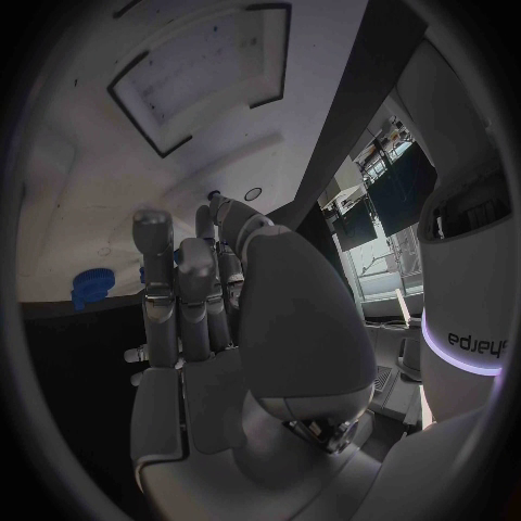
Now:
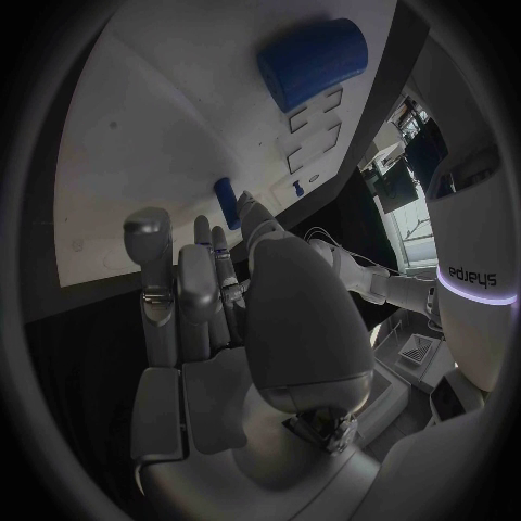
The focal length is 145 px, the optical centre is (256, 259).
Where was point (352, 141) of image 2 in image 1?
[320, 143]
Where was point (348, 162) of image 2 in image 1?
[310, 187]
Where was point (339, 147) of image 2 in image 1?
[298, 141]
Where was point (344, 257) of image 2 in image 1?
hidden
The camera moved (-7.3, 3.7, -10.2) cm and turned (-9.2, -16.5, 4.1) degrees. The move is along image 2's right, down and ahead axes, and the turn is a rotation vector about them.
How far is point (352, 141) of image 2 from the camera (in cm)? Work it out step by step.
Same point in image 1: (320, 143)
Lens distortion: too large to triangulate
Depth ≈ 19.8 cm
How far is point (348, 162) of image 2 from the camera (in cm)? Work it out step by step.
Same point in image 1: (310, 187)
Lens distortion: too large to triangulate
Depth ≈ 29.0 cm
